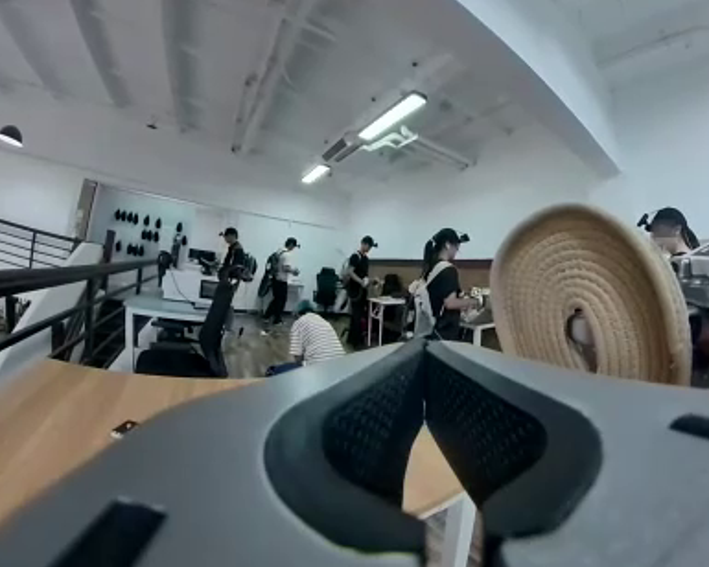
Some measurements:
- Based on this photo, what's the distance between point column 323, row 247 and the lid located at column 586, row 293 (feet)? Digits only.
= 20.7
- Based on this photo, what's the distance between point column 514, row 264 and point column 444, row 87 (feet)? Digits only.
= 10.4
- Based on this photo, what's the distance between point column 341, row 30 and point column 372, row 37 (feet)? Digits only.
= 1.1
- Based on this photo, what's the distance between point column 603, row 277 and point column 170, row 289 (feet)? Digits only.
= 9.2
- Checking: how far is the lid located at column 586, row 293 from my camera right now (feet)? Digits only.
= 0.5
